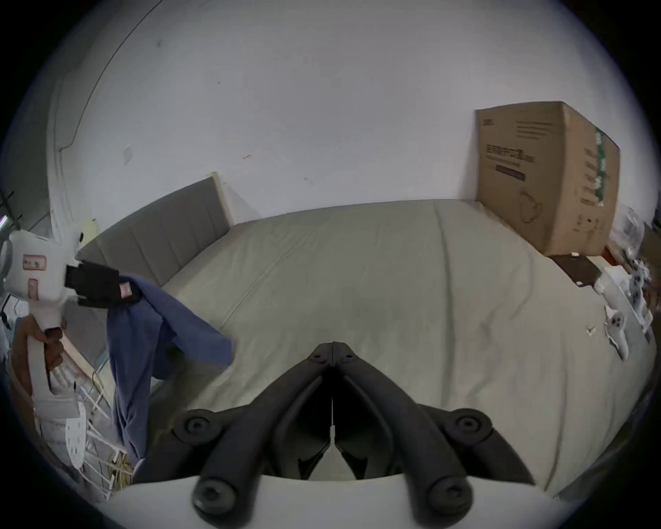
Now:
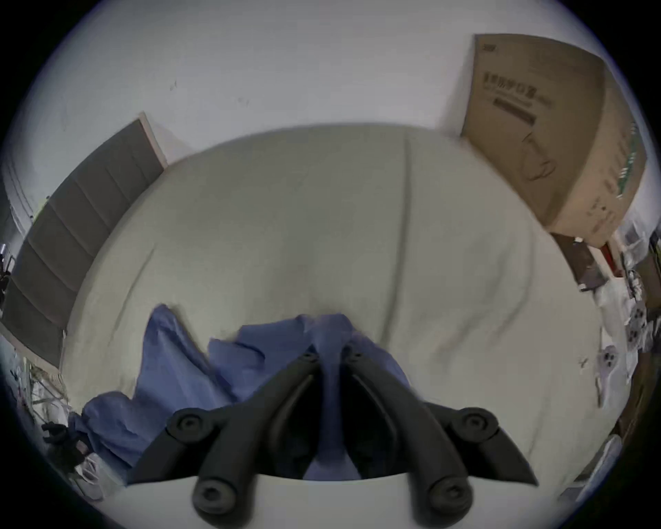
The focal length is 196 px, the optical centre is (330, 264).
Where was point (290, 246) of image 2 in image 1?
[380, 282]
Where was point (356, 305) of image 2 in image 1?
[429, 307]
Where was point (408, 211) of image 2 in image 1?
[446, 259]
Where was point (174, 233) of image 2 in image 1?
[276, 275]
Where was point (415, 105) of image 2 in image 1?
[438, 181]
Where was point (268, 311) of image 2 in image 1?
[377, 315]
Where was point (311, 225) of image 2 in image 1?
[390, 270]
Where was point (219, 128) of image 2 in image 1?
[285, 200]
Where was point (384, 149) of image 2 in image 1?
[422, 221]
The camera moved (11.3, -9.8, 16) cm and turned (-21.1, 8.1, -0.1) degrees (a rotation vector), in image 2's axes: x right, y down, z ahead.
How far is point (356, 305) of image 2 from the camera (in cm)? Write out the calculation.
Same point in image 1: (429, 307)
Lens distortion: too large to triangulate
Depth by eye ≈ 22.2 cm
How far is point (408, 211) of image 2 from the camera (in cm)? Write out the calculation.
Same point in image 1: (446, 259)
Lens distortion: too large to triangulate
Depth by eye ≈ 30.5 cm
